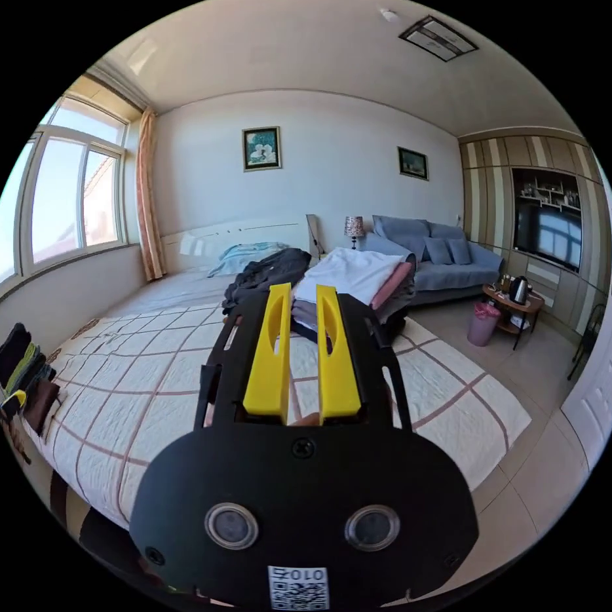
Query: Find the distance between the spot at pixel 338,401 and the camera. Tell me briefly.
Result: Its depth is about 0.06 m.
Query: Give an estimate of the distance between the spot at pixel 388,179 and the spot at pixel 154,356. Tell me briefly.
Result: roughly 2.76 m
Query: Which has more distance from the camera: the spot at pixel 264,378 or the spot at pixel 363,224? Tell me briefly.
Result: The spot at pixel 363,224 is the more distant one.
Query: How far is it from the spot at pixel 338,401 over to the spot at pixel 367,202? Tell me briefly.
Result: Looks like 2.44 m.
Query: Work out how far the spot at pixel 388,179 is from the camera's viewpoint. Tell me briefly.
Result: It's 1.88 m away.
